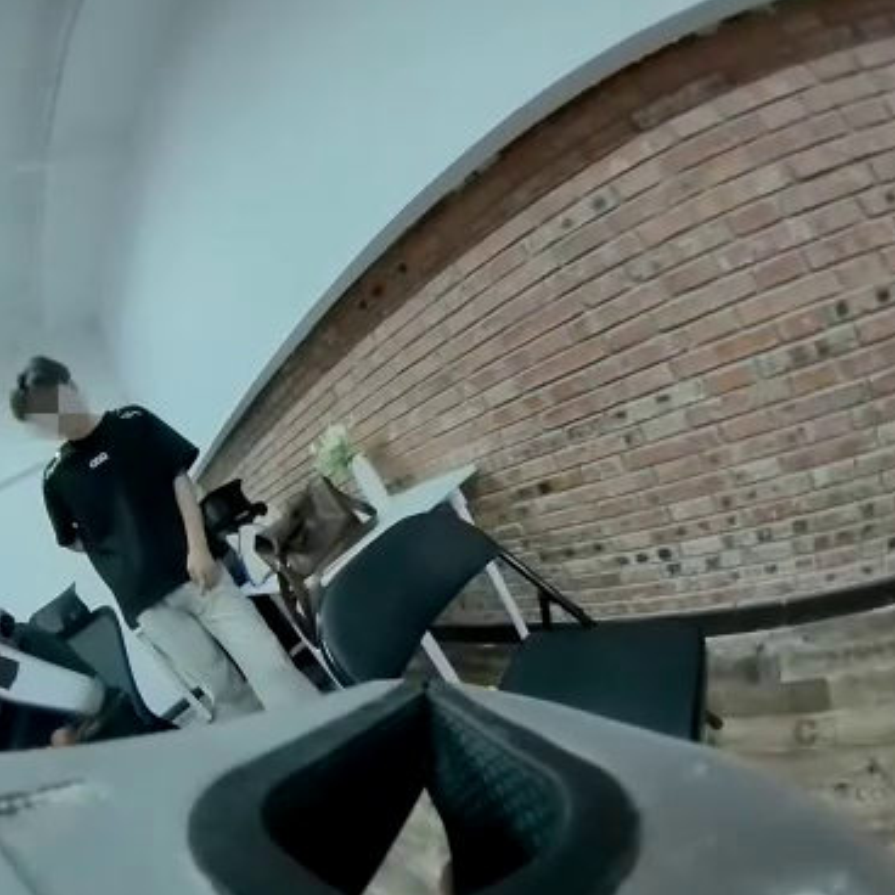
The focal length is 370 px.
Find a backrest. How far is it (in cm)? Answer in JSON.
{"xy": [380, 606], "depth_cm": 59.4}
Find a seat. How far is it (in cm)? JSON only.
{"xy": [638, 674], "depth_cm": 53.6}
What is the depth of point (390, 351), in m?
1.12
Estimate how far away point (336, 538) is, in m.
0.93
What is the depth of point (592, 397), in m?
0.86
